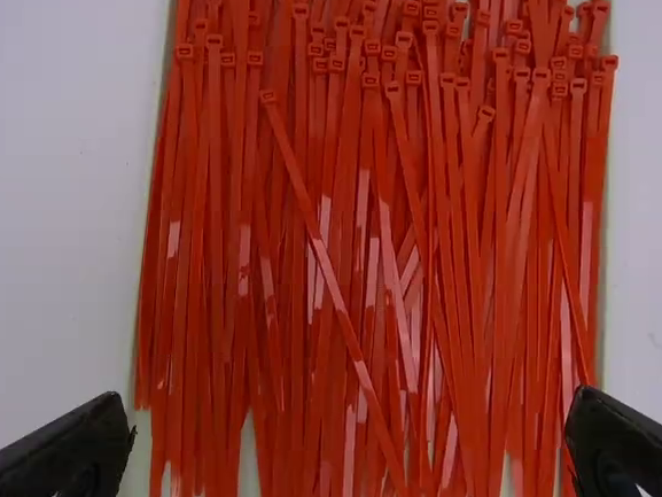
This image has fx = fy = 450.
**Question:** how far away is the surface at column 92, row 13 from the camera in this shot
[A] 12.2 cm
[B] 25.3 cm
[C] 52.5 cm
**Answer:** B

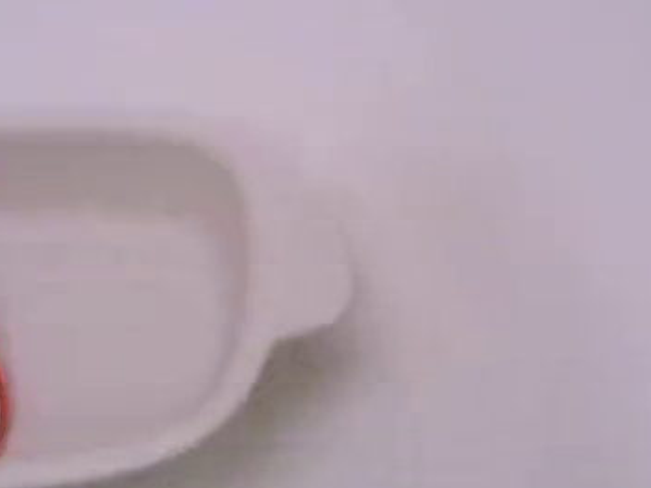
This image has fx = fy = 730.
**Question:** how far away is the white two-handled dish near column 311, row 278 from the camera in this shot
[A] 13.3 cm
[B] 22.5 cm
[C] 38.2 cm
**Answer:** B

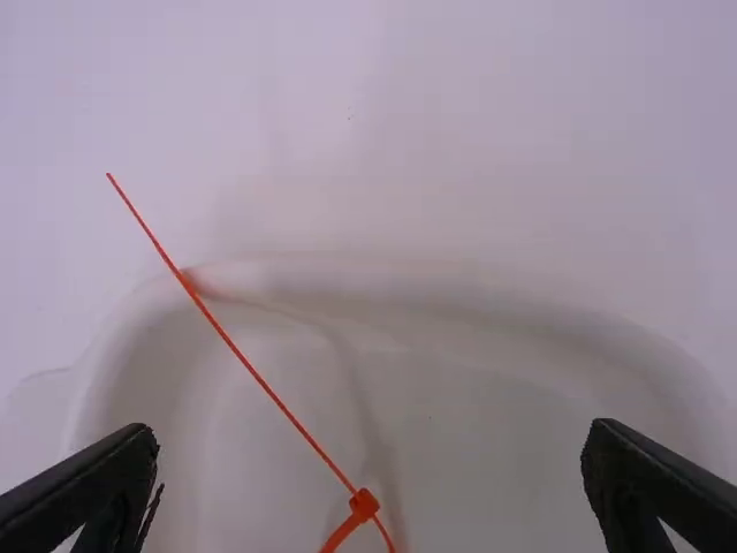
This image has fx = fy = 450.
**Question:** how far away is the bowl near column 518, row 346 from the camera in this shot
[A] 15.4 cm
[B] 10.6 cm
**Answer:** A

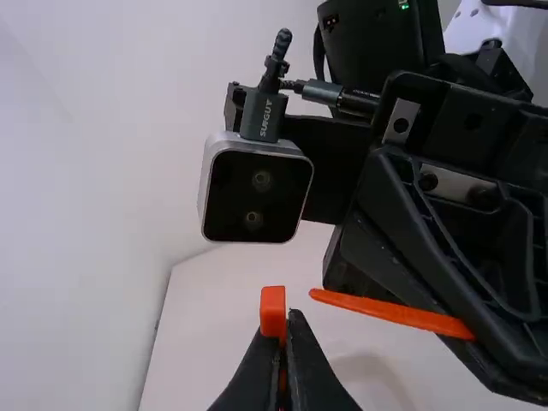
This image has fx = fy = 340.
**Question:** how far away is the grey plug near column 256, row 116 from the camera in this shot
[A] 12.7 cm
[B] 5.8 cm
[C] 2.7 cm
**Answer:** A

